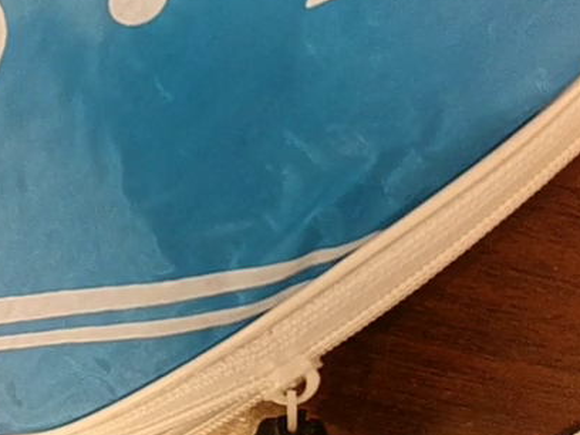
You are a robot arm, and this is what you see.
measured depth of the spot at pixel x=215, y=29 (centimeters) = 9.8
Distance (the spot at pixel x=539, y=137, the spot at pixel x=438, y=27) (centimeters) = 2.9
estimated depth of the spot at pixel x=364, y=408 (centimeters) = 10.4
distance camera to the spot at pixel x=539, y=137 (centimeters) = 8.2
